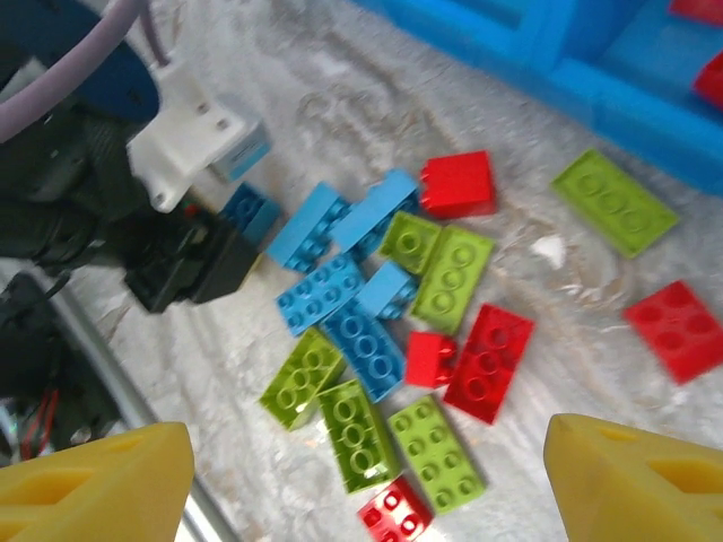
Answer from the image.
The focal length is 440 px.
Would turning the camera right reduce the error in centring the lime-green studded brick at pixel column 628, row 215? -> yes
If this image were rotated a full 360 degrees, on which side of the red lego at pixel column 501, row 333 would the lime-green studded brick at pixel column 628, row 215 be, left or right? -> right
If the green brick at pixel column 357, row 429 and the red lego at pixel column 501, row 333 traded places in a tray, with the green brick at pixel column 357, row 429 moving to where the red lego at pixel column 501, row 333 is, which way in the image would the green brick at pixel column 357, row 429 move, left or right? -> right
